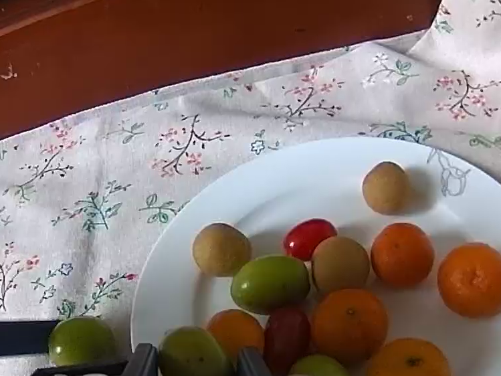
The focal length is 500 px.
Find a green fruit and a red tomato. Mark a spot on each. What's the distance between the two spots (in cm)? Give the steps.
Green fruit: pixel (269, 284), depth ≈ 21.8 cm
Red tomato: pixel (287, 332), depth ≈ 20.4 cm
Offset in the image plane ≈ 2.0 cm
Depth offset = 21.8 - 20.4 = 1.4 cm
Total distance = √(offset in the image plane² + depth offset²) = √(2.0² + 1.4²) = 2.4 cm
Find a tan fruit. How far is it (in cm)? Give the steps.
Position in the image: (340, 262)
Edge pixels: (311, 268), (368, 258)
Size in the image = √((368 - 311)² + (268 - 258)²) = 58 px
Actual size ≈ 2.7 cm
Depth = focal length × actual size / size in the image = 500 × 2.7 / 58 = 23.3 cm
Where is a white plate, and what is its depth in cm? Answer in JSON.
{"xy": [499, 358], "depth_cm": 17.5}
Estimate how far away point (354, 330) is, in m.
0.190
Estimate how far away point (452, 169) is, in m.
0.246
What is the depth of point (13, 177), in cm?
39.0
